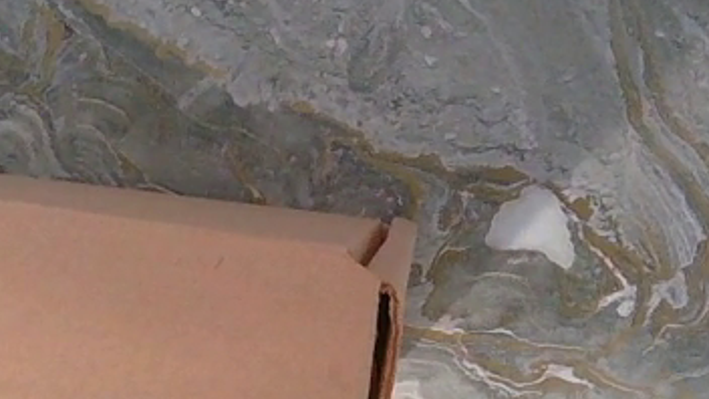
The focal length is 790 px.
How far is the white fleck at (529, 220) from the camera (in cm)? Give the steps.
Actual span ≈ 1.7 cm
Opposite edges: (499, 212), (568, 232)
Apparent span = √((568 − 499)² + (232 − 212)²) = 72 px
Distance = focal length × actual span / apparent span = 790 × 1.7 / 72 = 18.7 cm
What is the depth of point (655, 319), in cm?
18.8
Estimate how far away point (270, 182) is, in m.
0.202
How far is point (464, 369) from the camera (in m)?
0.197
